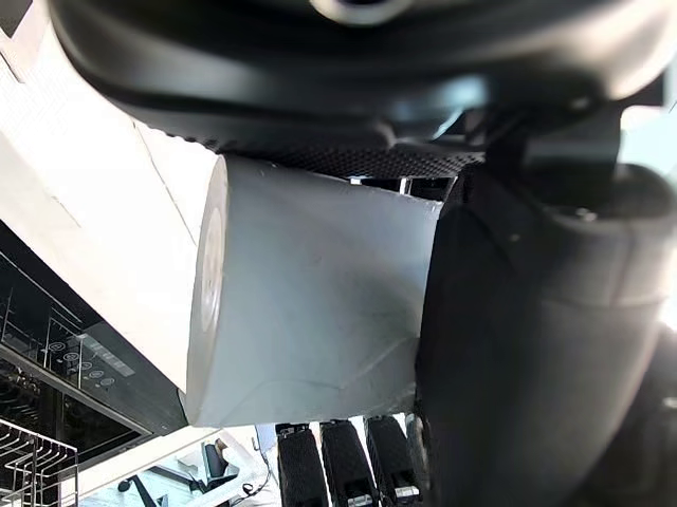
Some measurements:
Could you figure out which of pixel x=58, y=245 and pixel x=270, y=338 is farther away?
Pixel x=58, y=245
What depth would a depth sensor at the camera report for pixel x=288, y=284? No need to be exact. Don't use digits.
Three inches
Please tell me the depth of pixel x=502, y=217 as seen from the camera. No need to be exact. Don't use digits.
Two inches
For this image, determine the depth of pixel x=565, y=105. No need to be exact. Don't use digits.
Two inches
